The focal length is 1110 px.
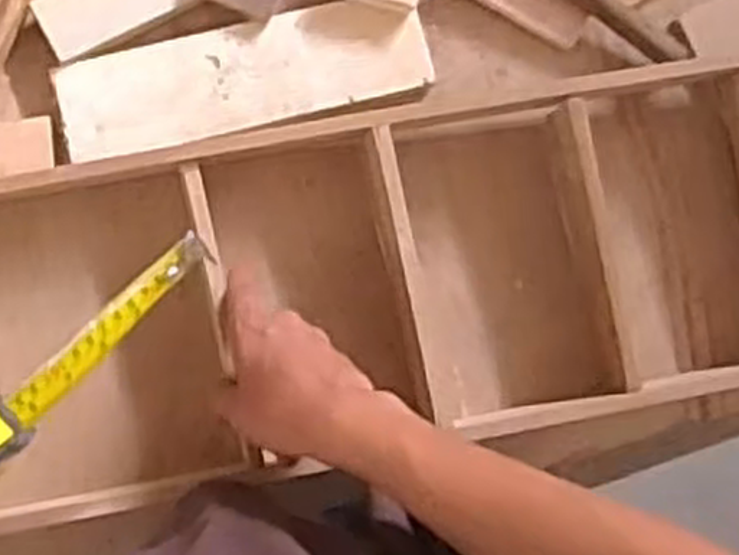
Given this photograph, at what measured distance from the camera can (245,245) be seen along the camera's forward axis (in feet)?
2.327

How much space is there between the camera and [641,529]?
0.465 meters

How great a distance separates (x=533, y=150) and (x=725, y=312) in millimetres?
175

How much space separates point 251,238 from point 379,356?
0.384 ft

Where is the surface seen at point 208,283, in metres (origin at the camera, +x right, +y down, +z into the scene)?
(-0.101, 0.004, 0.689)

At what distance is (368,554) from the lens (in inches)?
21.24

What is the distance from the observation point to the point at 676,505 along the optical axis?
158.4 centimetres

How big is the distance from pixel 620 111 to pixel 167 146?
31.3cm

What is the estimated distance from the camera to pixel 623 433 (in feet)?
2.511

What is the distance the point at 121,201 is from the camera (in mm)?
707

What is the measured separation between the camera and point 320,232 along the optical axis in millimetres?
735

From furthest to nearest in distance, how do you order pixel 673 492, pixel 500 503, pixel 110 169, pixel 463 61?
1. pixel 673 492
2. pixel 463 61
3. pixel 110 169
4. pixel 500 503

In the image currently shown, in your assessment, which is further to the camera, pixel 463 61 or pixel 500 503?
pixel 463 61

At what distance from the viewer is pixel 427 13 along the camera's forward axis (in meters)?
0.757

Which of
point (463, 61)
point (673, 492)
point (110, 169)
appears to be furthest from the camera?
point (673, 492)

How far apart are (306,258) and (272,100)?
0.348ft

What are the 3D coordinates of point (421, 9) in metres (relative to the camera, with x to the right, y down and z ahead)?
(0.034, -0.181, 0.755)

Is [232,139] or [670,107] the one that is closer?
[232,139]

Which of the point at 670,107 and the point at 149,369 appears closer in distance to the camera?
the point at 149,369

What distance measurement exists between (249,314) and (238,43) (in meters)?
0.193

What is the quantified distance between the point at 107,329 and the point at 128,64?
20.0 centimetres

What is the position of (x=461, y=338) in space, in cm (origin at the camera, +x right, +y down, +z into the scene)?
(6.0, 4.0, 75.3)

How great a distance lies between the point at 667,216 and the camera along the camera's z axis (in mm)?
782
